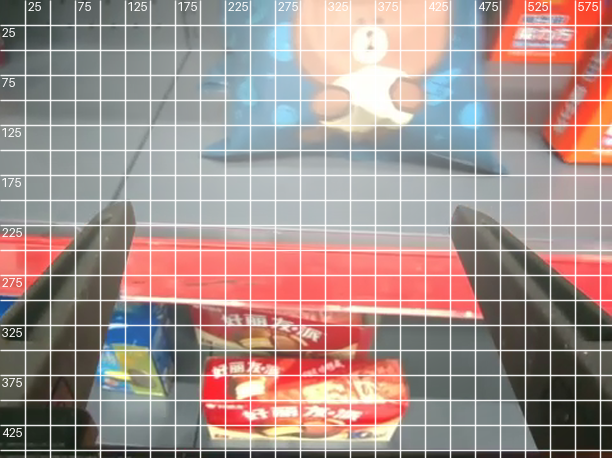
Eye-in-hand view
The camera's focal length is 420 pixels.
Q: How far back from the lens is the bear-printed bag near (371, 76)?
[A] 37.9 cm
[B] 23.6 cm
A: [B]
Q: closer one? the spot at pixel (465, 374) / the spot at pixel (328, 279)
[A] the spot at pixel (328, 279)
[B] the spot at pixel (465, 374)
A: [A]
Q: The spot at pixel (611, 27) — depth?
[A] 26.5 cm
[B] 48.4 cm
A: [A]
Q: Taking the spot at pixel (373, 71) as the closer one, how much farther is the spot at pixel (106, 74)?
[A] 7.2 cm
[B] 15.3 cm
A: [B]
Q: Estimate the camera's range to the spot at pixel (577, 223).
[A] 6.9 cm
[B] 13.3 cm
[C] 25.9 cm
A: [C]
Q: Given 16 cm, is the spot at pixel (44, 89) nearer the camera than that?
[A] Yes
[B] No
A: [B]
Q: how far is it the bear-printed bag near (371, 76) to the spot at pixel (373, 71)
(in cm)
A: 0.3 cm
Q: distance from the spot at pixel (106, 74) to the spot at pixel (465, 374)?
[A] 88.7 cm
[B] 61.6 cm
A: [B]
